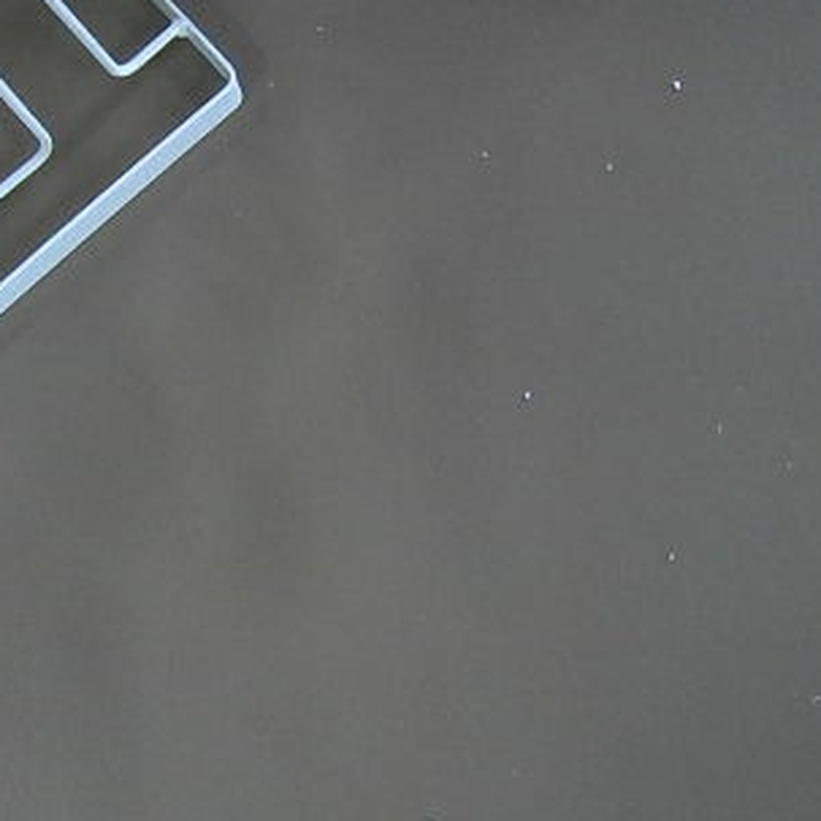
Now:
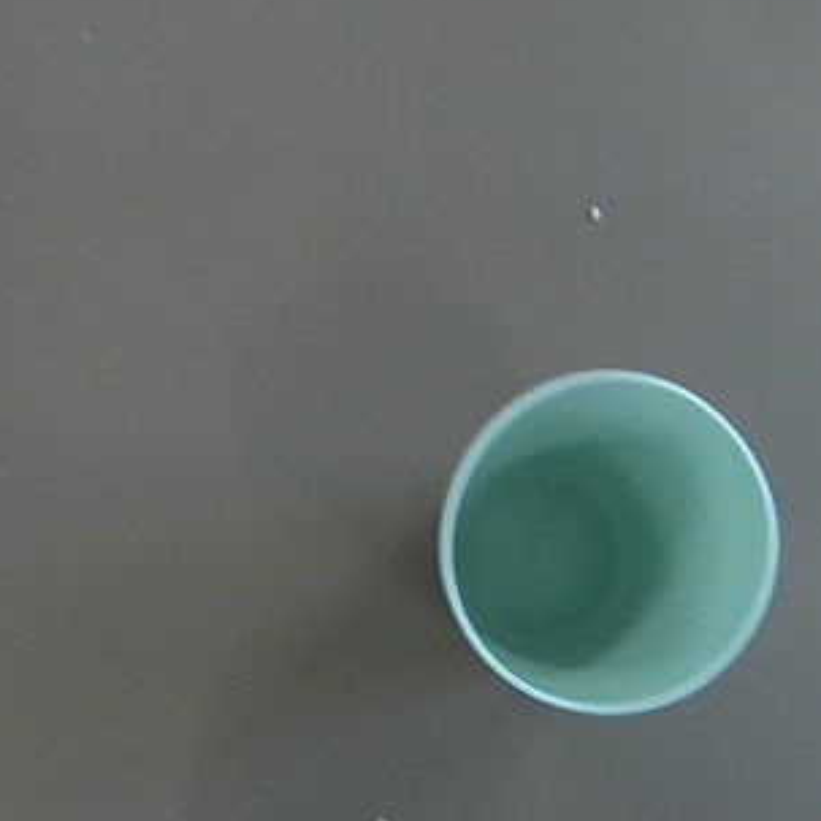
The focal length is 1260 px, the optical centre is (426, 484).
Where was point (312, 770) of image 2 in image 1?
out of view
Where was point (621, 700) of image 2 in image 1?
out of view
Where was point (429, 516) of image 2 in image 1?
out of view
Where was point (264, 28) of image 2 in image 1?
out of view
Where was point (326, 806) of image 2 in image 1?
out of view
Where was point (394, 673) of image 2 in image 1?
out of view
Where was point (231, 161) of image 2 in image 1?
out of view
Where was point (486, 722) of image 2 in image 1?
out of view
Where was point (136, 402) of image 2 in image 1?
out of view
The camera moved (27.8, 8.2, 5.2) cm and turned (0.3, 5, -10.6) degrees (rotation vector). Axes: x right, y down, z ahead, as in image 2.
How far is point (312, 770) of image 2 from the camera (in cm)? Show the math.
In image 1: out of view, so can't triangulate
Estimated depth ≈ 34.6 cm
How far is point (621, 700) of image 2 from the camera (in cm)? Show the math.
In image 1: out of view, so can't triangulate
Estimated depth ≈ 28.5 cm
